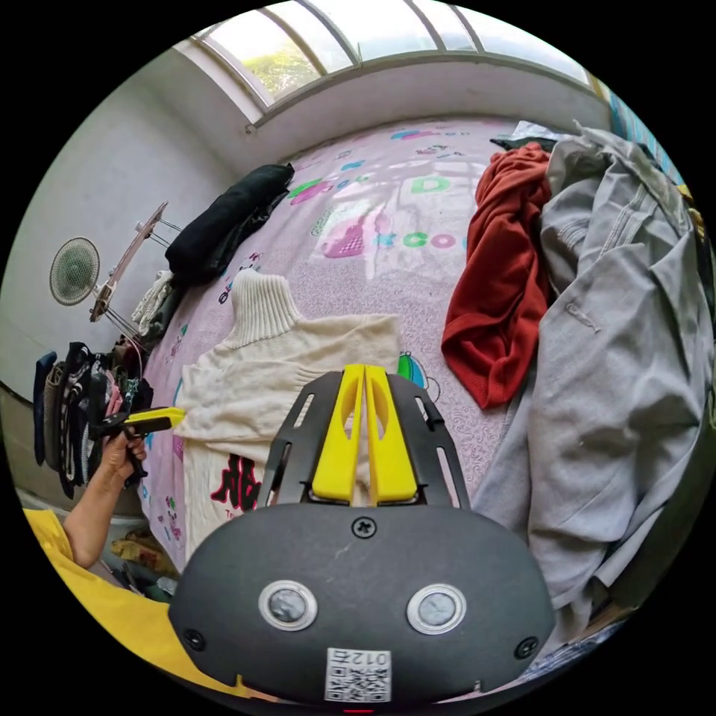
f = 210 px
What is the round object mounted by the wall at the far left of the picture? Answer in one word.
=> Fan
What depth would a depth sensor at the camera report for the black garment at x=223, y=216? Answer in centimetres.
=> 49.5
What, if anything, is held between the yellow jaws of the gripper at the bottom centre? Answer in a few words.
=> Nothing visible; the jaws are closed
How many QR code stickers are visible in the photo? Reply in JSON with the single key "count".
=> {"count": 1}
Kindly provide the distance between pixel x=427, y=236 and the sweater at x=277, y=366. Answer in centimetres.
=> 30.3
